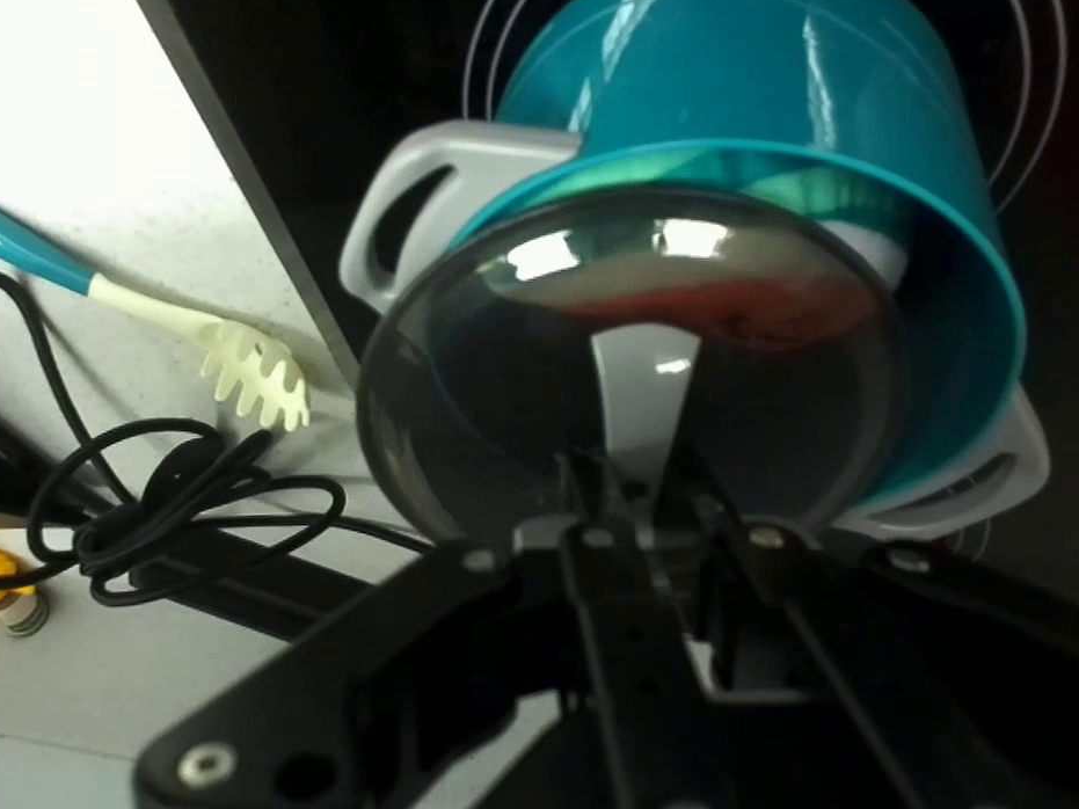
(1) Which is the more distant of the stove at <326, 63> and the lid at <656, 318>?
Solution: The stove.
(2) Report the longest visible dimension of the lid at <656, 318>. Use centimeters.
Solution: 10.0 cm.
